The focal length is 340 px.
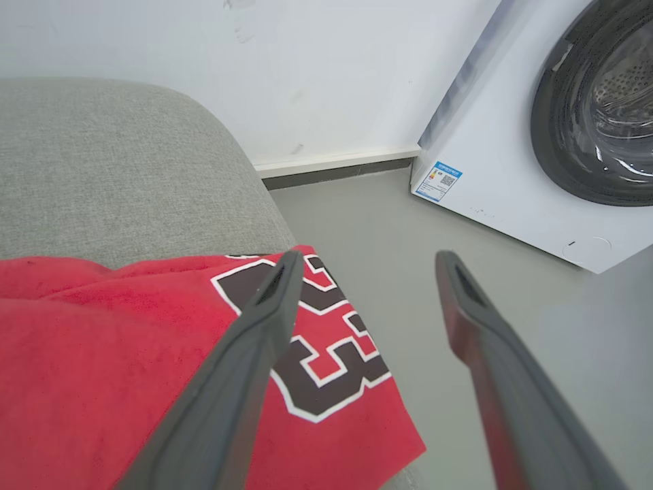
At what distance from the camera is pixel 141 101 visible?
0.986 ft

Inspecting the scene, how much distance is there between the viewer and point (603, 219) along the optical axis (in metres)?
0.663

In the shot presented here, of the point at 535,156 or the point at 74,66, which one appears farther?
the point at 535,156

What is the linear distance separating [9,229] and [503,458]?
0.803 feet

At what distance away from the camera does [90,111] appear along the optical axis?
0.874 feet

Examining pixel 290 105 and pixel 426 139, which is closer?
pixel 290 105

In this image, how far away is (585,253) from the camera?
74.7 centimetres

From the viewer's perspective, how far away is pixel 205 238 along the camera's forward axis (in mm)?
226

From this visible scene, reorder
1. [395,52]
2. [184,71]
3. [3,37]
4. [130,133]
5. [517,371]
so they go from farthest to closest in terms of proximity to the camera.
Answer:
[395,52], [184,71], [3,37], [130,133], [517,371]

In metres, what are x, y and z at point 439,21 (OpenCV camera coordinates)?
(0.196, -0.392, 0.554)

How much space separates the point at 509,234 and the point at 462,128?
31.7 centimetres

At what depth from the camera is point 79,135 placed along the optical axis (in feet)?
0.806

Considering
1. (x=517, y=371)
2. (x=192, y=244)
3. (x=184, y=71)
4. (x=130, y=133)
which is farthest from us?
(x=184, y=71)

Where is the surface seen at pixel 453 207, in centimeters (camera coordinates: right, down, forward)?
(30.8, -9.1, 78.3)

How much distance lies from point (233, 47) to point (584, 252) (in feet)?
2.812

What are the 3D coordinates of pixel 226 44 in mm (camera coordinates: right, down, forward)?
(-134, -270, 456)

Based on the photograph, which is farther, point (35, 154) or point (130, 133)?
point (130, 133)

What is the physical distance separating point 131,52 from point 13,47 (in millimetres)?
113

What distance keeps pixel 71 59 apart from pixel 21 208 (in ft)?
0.993

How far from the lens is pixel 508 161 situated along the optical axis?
25.79 inches

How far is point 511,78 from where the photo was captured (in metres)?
0.545

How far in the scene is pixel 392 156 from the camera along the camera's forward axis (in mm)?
783

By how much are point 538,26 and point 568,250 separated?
1.735ft
